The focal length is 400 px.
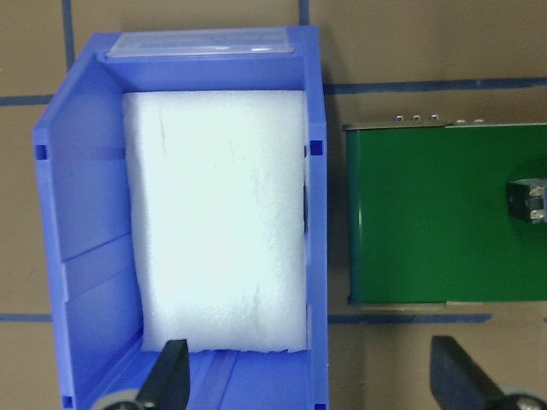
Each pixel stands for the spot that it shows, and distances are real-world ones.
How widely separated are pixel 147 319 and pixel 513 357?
0.378m

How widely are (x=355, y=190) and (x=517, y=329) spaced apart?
241mm

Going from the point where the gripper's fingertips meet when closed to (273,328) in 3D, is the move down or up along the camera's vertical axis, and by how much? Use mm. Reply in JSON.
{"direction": "down", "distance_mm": 63}

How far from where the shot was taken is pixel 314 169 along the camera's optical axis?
10.38 inches

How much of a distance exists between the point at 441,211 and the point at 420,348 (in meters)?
0.169

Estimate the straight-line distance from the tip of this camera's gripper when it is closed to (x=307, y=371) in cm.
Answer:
22.4

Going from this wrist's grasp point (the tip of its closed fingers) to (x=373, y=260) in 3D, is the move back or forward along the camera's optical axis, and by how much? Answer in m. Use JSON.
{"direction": "forward", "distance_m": 0.175}

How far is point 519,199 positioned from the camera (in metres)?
0.315

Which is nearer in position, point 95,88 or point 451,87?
point 95,88

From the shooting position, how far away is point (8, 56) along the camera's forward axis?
40.8 cm

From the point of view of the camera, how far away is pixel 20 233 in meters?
0.430

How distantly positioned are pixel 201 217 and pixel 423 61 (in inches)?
10.31

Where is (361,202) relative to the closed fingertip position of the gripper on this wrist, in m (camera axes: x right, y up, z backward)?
(0.059, 0.060, -0.171)

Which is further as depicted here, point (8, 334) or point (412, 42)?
point (8, 334)

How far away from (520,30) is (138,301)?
1.500 feet

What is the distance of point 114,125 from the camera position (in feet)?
1.197

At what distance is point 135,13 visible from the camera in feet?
1.295

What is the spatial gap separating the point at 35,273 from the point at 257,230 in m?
0.257

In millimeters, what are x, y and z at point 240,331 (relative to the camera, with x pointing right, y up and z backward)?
(-35, -124, -393)

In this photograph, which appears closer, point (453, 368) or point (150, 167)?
point (453, 368)

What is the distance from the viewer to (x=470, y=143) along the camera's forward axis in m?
0.320

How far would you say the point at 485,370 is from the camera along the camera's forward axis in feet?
1.356

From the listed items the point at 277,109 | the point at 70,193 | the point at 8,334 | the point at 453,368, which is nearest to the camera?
the point at 453,368

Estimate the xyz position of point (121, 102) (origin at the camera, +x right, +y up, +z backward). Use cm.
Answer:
(-14.6, 9.9, -37.6)

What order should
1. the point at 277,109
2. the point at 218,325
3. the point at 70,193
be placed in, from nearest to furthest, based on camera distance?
the point at 70,193 → the point at 277,109 → the point at 218,325

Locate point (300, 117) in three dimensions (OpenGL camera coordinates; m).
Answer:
(0.023, 0.082, -0.365)

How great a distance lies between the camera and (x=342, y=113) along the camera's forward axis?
393mm
